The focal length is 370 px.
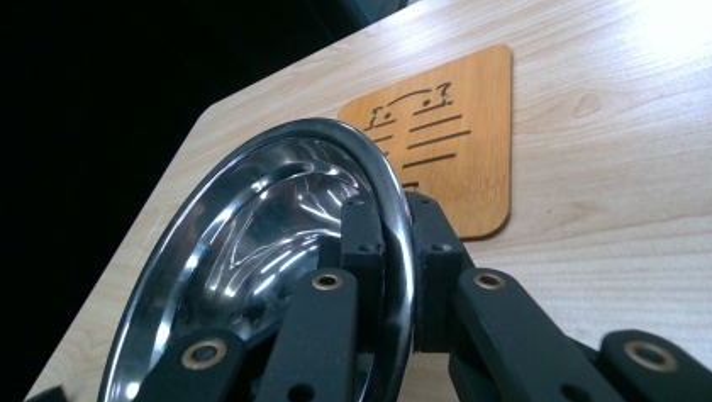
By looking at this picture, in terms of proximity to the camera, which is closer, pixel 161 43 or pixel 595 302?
pixel 595 302

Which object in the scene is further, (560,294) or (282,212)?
(282,212)

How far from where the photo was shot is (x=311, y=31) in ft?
4.16

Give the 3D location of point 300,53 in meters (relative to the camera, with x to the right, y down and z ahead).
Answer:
(-0.202, -0.542, 1.353)

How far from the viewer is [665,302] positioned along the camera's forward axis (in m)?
0.12

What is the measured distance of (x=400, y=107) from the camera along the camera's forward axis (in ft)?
0.86

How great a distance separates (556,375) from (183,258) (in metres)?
0.17

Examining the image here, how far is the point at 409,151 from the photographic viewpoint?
0.757 ft

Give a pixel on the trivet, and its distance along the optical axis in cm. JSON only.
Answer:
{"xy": [456, 134], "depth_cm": 21.4}

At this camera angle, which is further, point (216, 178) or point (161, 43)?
point (161, 43)

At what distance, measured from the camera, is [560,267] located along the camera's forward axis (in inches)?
5.74

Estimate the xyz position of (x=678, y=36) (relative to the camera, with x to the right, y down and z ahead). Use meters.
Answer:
(0.150, -0.076, 0.170)

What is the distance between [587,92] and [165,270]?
223 millimetres

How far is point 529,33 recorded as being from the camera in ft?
0.76

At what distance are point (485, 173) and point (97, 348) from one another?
15.06 inches

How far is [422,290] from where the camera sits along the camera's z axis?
7.9 centimetres

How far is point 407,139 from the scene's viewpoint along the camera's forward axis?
238 millimetres

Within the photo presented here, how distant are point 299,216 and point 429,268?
10.3cm
